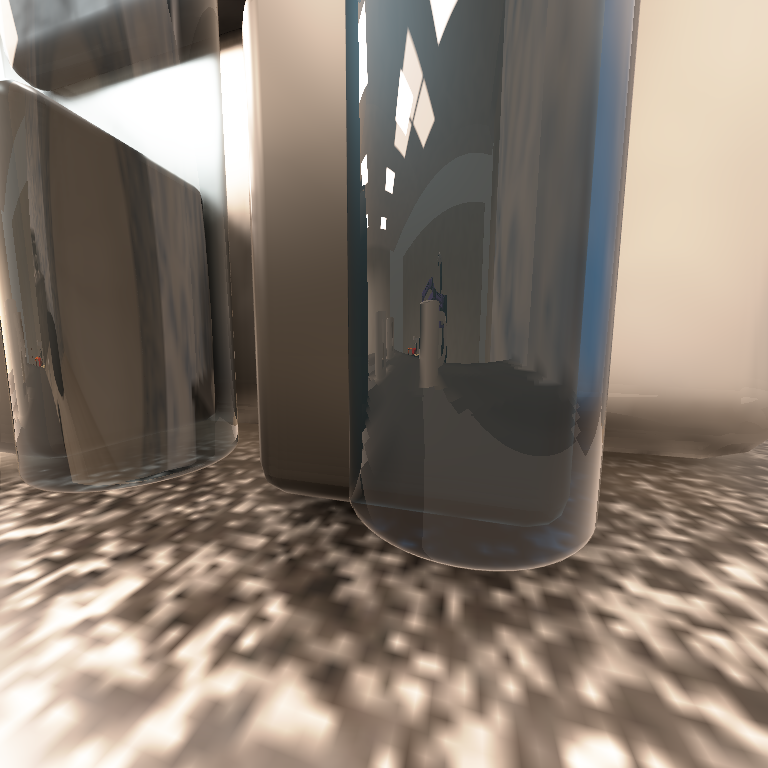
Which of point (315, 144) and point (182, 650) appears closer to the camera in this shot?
point (182, 650)

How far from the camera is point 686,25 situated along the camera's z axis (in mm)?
128

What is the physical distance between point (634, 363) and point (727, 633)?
0.366ft

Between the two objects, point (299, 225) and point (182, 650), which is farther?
point (299, 225)

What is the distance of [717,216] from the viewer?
13.2 cm

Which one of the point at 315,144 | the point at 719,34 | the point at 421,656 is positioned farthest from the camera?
the point at 719,34

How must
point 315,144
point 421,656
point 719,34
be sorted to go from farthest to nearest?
point 719,34 > point 315,144 > point 421,656

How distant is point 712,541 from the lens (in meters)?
0.10

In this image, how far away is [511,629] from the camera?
0.07 metres

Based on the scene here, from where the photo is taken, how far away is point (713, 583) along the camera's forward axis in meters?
0.08

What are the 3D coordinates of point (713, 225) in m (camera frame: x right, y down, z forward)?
(0.144, -0.069, 0.133)

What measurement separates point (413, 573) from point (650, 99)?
0.21 m

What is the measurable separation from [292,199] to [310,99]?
2.6 cm

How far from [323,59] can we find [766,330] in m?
0.20

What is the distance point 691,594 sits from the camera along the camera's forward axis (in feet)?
0.25

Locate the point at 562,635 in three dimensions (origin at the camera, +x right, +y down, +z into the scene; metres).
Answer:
(0.038, 0.054, 0.065)

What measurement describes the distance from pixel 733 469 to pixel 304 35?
0.845 feet

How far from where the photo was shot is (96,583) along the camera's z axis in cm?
7.9

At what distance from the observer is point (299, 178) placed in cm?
8.6

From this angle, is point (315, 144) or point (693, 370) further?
point (693, 370)

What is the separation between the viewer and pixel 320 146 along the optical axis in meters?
0.08

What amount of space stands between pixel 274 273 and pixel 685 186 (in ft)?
0.59

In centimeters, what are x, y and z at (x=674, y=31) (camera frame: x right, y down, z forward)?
(12.4, -15.0, 12.9)
